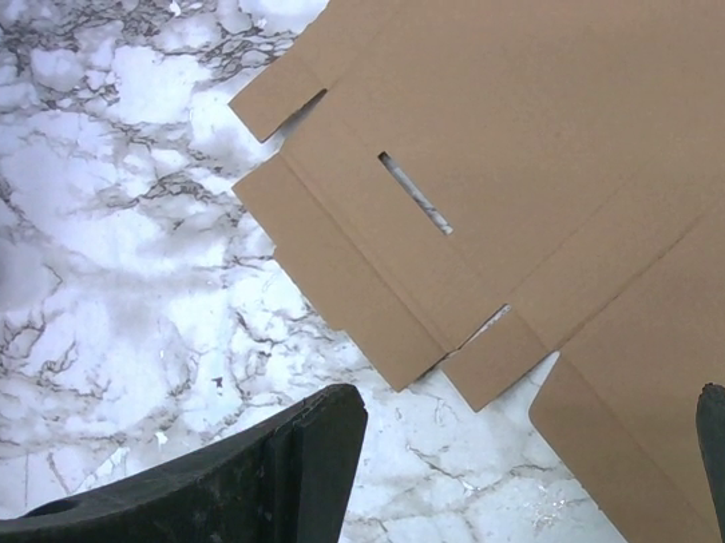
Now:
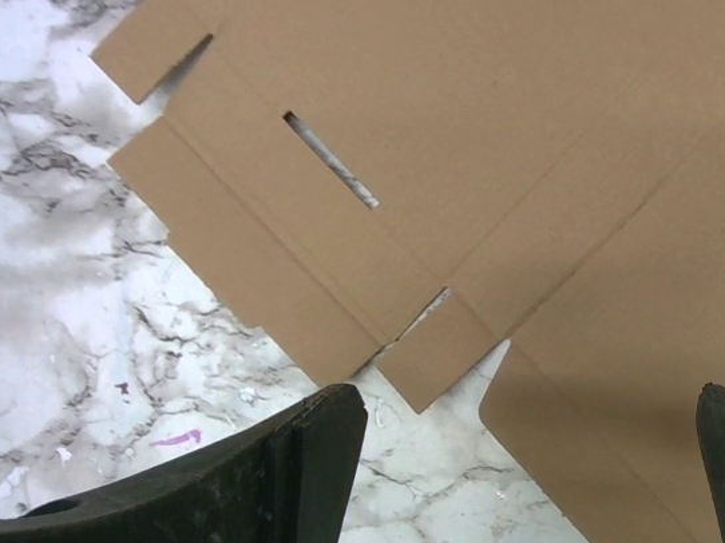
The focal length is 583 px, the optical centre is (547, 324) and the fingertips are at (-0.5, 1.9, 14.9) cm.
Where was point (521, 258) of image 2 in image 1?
[572, 281]
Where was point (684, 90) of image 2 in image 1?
[718, 144]
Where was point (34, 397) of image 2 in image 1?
[142, 387]
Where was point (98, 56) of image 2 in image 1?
[234, 104]
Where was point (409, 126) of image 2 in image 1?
[483, 167]
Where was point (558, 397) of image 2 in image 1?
[599, 404]
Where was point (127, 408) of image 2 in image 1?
[220, 400]
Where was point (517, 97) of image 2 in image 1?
[575, 146]
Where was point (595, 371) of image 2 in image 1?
[633, 381]
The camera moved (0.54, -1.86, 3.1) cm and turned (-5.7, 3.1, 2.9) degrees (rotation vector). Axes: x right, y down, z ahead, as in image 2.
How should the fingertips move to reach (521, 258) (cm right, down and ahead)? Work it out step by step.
Same point in image 1: (572, 281)
Lens distortion: small
Without the rotation = (572, 281) rotated by (5.7, -3.1, -2.9) degrees = (537, 222)
Shift in y = 222 - 258 = -36 px
Pixels from centre = 222 - 324 = -102 px
Depth = (focal length × move down - pixels from centre × move ahead) / shift = (583 × (-1.86) - (-102) × 3.1) / (-36) = (-1084.38 - (-316.2)) / (-36) = -768.18 / (-36) = 21.3 cm
Right of the camera = (x - centre x) × depth / focal length = (521 - 547) × 21.3 / 583 = -0.9 cm
Down from the camera = (y - centre y) × depth / focal length = (258 - 324) × 21.3 / 583 = -2.4 cm
Offset = (right, down, depth) - fingertips = (-0.9, -2.4, 21.3) - (-0.5, 1.9, 14.9) = (-0.4, -4.3, 6.4) cm
Would the fingertips close on that exact spot? no
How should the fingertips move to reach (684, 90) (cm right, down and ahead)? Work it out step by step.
Same point in image 1: (718, 144)
Lens distortion: small, but the shift is too small to rely on once the turn is undone
Depth ≈ 19.6 cm
Right of the camera = (x - centre x) × depth / focal length = (684 - 547) × 19.6 / 583 = 4.6 cm
Down from the camera = (y - centre y) × depth / focal length = (90 - 324) × 19.6 / 583 = -7.9 cm
Offset = (right, down, depth) - fingertips = (4.6, -7.9, 19.6) - (-0.5, 1.9, 14.9) = (5.1, -9.8, 4.7) cm
Would the fingertips close on that exact spot? no
